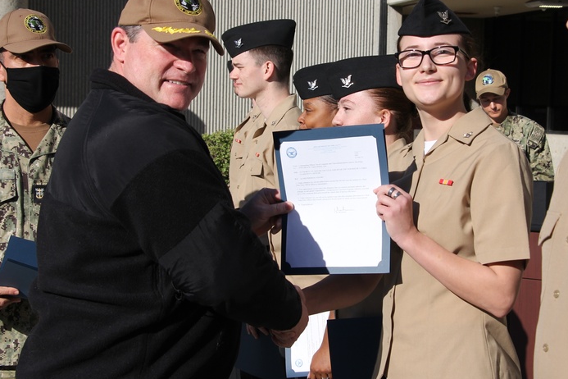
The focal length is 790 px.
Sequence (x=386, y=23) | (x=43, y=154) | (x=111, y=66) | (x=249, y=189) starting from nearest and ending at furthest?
(x=111, y=66)
(x=43, y=154)
(x=249, y=189)
(x=386, y=23)

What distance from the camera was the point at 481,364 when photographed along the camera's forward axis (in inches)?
95.4

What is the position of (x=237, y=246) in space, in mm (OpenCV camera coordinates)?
(-120, 147, 2056)

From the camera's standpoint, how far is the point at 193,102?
40.4 feet

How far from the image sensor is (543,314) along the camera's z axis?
2038 millimetres

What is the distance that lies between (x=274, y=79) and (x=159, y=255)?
3.07 m

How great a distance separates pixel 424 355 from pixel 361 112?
125cm

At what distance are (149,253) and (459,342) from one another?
102 cm

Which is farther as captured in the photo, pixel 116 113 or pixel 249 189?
pixel 249 189

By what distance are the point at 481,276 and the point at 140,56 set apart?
122cm

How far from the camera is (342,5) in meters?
13.3

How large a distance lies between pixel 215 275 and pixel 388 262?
0.75m

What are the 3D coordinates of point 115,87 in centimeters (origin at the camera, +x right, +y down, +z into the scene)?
(-48, -29, 230)

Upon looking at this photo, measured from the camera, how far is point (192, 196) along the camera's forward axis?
204 cm

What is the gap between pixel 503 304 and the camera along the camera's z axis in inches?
94.2

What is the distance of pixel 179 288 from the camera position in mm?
2063

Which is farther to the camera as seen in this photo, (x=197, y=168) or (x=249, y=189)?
(x=249, y=189)

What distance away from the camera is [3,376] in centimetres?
339

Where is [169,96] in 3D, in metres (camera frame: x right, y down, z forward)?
(-0.34, -0.28, 2.37)

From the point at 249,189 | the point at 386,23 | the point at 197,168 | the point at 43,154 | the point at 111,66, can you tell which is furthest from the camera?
the point at 386,23

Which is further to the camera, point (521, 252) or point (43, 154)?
point (43, 154)

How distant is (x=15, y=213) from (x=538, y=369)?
2.37 meters

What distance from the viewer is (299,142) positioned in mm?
2714
